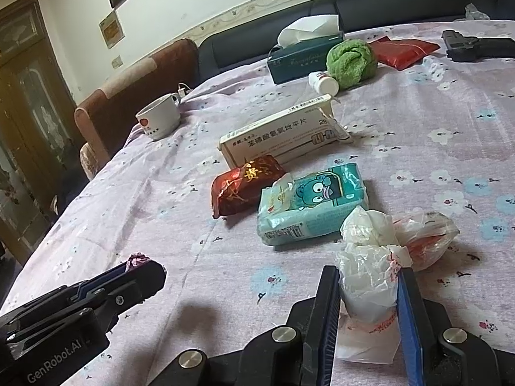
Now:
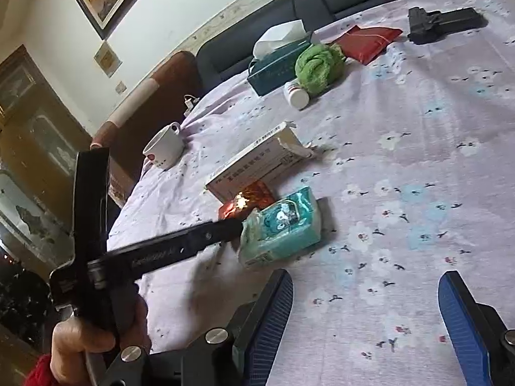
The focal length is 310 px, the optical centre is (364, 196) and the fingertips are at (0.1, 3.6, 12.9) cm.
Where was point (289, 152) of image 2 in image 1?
[324, 129]
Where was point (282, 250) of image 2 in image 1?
[319, 225]
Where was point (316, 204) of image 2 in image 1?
[363, 183]
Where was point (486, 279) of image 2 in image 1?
out of view
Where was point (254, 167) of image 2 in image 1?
[281, 136]
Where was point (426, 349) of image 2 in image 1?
out of view
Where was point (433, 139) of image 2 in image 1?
[489, 141]
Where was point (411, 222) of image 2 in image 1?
[480, 213]
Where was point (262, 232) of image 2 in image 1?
[292, 203]
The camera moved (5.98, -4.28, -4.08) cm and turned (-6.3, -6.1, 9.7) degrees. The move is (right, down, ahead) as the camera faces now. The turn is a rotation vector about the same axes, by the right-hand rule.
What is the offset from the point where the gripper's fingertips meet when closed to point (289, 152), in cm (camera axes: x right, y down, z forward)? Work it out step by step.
Match in image 1: (324, 129)
Lens distortion: small
Without the rotation = (324, 129) rotated by (6.3, 6.1, -9.7) degrees = (343, 98)
Shift in x = 343 − 289 = 54 px
Pixels from centre = 343 − 364 = -21 px
Depth = (focal length × move right − pixels from centre × move ahead) / shift = (310 × 5.98 − (-21) × (-4.08)) / 54 = (1853.8 − 85.68) / 54 = 1768.12 / 54 = 32.7 cm
Right of the camera ≈ -8.1 cm
Down from the camera ≈ -4.7 cm
From the fingertips = (right, down, depth) − fingertips = (-8.1, -4.7, 32.7) − (0.1, 3.6, 12.9) = (-8.2, -8.3, 19.8) cm
Would the fingertips close on that exact spot? no
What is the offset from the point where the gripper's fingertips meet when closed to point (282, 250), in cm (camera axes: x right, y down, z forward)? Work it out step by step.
Match in image 1: (319, 225)
Lens distortion: small
Without the rotation = (319, 225) rotated by (6.3, 6.1, -9.7) degrees = (355, 195)
Shift in x = 355 − 282 = 73 px
Pixels from centre = 355 − 364 = -9 px
Depth = (focal length × move right − pixels from centre × move ahead) / shift = (310 × 5.98 − (-9) × (-4.08)) / 73 = (1853.8 − 36.72) / 73 = 1817.08 / 73 = 24.9 cm
Right of the camera ≈ -6.8 cm
Down from the camera ≈ 4.5 cm
From the fingertips = (right, down, depth) − fingertips = (-6.8, 4.5, 24.9) − (0.1, 3.6, 12.9) = (-6.9, 0.9, 12.0) cm
Would the fingertips close on that exact spot? no
